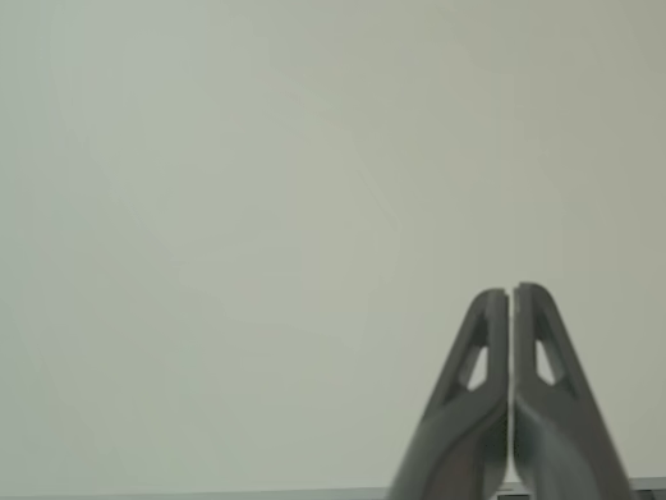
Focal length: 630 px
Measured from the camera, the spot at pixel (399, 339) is 77.0 centimeters away.
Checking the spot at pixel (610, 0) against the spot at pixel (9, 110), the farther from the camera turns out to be the spot at pixel (9, 110).
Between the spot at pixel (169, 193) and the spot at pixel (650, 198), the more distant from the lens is the spot at pixel (169, 193).
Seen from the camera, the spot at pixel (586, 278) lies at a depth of 68.7 centimeters.
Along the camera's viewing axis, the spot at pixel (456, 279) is 71.7 centimeters out.
